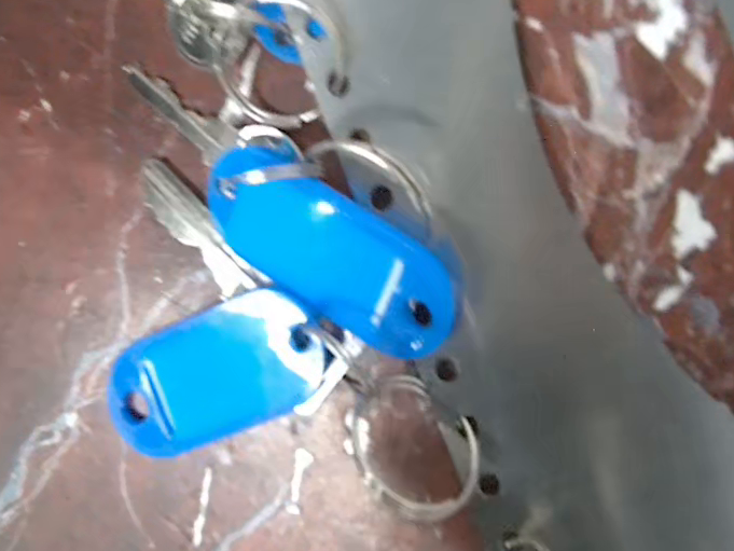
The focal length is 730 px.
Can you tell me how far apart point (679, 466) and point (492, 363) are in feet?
0.113

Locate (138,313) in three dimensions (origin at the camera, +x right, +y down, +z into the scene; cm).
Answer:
(-4.5, 0.6, 14.7)

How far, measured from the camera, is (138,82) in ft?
0.459

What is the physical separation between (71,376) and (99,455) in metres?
0.016

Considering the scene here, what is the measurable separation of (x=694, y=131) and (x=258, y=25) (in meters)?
0.078

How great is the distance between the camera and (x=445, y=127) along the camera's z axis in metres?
0.125

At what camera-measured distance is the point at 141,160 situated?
14.2 cm

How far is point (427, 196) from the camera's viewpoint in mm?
127

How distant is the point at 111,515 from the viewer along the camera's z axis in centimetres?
15.5

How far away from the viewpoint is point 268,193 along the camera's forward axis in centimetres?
12.4

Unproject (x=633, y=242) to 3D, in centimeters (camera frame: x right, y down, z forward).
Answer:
(4.4, -0.5, 11.9)

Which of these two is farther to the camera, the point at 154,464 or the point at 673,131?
the point at 154,464

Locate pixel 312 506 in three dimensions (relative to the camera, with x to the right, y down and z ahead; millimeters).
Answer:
(-10, 40, 142)

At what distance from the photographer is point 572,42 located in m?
0.117

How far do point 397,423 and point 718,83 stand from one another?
0.077 metres

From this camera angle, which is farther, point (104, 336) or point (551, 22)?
point (104, 336)

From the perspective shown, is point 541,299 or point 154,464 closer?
point 541,299

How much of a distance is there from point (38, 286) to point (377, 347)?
76 mm

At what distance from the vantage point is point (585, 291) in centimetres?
12.2

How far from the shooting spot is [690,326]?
0.118 metres

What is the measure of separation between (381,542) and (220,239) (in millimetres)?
61
